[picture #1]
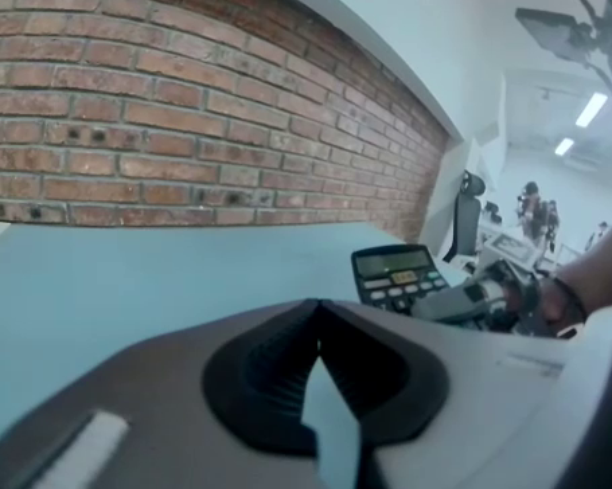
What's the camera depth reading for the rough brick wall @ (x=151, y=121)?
327 millimetres
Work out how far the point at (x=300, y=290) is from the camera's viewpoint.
397 millimetres
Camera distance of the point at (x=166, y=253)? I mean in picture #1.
380 millimetres
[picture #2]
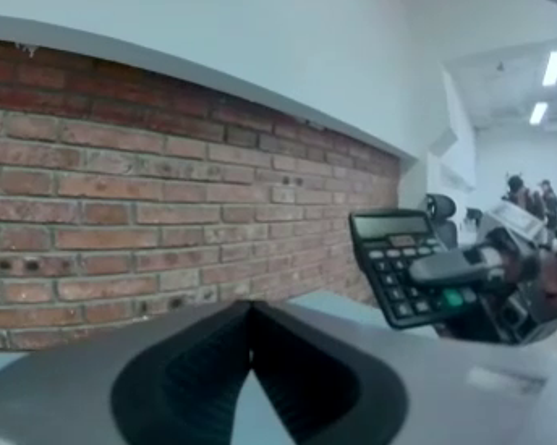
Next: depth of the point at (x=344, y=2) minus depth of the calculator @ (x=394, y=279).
554 millimetres
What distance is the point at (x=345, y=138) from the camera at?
1078 millimetres
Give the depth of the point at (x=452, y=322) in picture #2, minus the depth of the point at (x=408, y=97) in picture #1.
-515 millimetres
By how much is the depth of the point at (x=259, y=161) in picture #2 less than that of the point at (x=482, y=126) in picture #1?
252 millimetres
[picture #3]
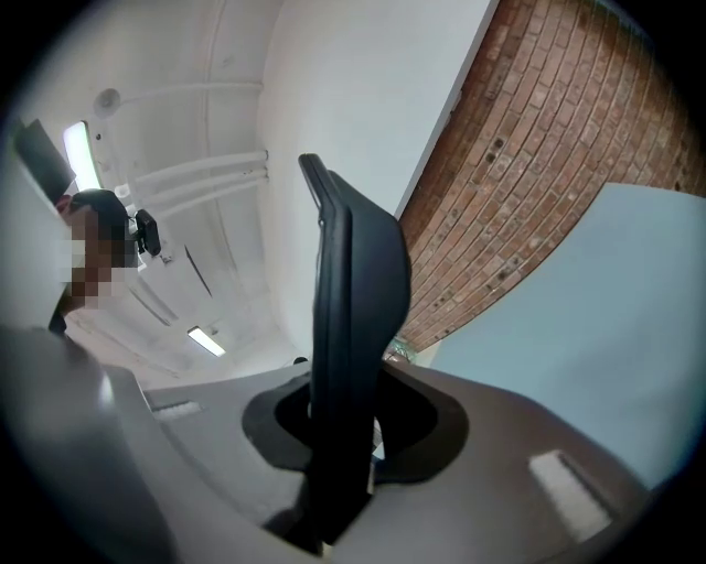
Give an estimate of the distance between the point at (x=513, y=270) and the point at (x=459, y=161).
535 millimetres
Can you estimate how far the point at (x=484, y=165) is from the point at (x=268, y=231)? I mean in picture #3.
2065 millimetres
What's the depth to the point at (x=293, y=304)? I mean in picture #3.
2310 millimetres
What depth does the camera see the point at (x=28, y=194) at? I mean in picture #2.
341 millimetres
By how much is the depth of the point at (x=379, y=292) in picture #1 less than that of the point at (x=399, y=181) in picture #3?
436 millimetres
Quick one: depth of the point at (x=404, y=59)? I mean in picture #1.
464 millimetres
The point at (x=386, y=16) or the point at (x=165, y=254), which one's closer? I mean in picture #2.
the point at (x=165, y=254)
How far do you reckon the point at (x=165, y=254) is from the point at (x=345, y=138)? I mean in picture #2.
910 millimetres
